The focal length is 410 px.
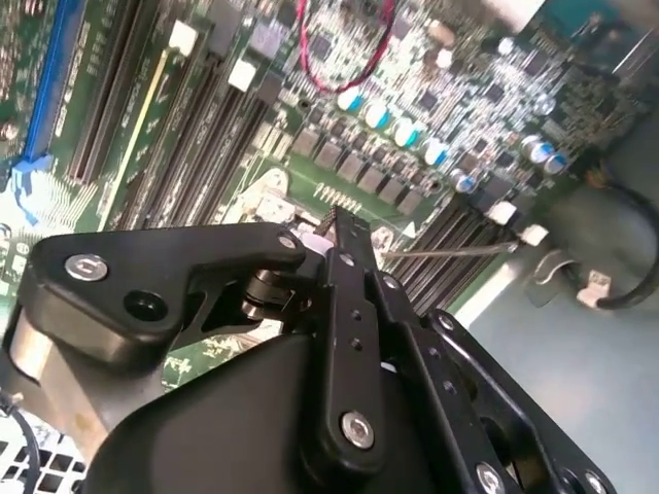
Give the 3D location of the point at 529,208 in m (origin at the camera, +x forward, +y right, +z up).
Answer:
(0.183, 0.091, 0.017)

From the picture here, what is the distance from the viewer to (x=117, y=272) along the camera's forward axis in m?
0.069

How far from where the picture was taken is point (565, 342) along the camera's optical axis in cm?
16.2

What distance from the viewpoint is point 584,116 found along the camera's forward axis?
0.539 ft

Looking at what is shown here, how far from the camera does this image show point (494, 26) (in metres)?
0.142

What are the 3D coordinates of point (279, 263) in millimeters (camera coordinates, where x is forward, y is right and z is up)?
(101, -12, -4)

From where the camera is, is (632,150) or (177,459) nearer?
(177,459)

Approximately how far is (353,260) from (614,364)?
0.104 metres

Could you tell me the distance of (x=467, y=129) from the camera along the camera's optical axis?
16.4 centimetres

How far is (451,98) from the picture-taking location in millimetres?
158

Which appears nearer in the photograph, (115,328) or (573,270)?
(115,328)

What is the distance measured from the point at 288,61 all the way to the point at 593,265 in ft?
0.468

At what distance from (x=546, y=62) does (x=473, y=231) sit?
0.074m

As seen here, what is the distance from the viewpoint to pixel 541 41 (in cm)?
14.8

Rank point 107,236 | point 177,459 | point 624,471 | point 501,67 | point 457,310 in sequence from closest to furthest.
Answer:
1. point 177,459
2. point 107,236
3. point 624,471
4. point 501,67
5. point 457,310

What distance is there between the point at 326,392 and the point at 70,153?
0.500ft

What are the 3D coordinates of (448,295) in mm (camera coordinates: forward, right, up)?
(210, 62, -26)

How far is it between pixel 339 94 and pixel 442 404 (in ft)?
0.387

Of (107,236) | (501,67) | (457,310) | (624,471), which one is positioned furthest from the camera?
(457,310)

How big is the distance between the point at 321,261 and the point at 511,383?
0.059 m

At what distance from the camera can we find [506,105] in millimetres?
160

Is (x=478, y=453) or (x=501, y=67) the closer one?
(x=478, y=453)

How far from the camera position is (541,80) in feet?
0.511
